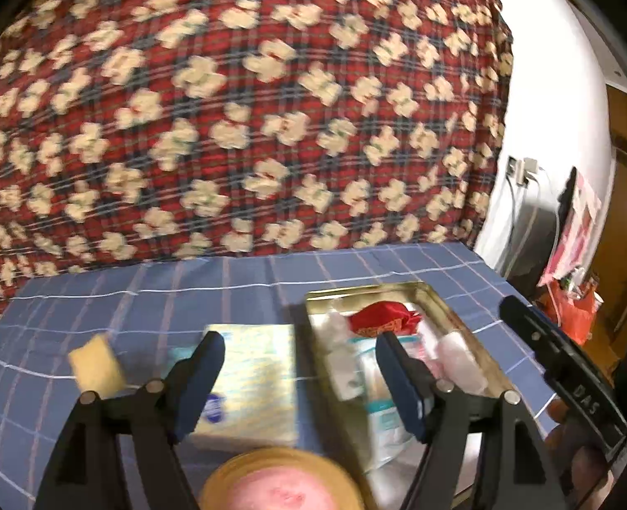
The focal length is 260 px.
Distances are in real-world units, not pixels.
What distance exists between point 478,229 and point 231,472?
0.768 metres

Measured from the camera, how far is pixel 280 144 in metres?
0.392

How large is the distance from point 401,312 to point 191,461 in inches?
10.88

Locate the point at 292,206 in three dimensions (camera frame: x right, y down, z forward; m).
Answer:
(-0.040, -0.091, 0.471)

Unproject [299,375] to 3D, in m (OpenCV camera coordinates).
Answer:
(-0.015, 0.136, 0.263)

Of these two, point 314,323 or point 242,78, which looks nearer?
point 314,323

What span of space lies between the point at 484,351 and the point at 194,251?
0.500 m

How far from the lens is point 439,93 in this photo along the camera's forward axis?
0.421 meters

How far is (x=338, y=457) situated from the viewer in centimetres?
18.0

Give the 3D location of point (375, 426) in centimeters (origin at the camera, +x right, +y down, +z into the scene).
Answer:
(4.8, 12.5, 15.1)

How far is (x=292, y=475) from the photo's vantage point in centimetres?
12.6

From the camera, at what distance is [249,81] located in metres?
0.314

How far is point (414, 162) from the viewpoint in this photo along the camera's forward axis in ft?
1.624

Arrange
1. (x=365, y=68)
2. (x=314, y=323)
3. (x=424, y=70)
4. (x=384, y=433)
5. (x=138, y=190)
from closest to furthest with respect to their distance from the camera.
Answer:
(x=384, y=433), (x=314, y=323), (x=138, y=190), (x=365, y=68), (x=424, y=70)

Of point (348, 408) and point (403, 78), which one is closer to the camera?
point (348, 408)

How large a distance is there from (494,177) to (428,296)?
469mm

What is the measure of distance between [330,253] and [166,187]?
0.342 metres

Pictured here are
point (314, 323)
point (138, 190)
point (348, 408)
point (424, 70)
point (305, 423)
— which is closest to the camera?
point (348, 408)

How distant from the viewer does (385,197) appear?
1.712ft

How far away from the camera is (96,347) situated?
193 mm

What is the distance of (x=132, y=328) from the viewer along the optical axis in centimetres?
28.0

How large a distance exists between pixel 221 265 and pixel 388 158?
0.390 metres

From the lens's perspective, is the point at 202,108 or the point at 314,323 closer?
the point at 314,323
